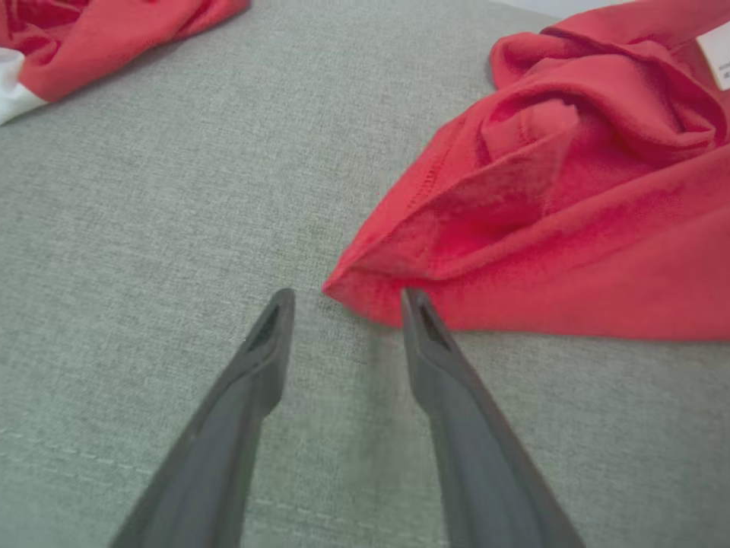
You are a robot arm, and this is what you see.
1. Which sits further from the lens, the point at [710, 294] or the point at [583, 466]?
My answer is the point at [710, 294].
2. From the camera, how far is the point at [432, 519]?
Roughly 0.11 meters from the viewpoint.
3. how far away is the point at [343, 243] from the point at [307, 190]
Around 0.03 meters.
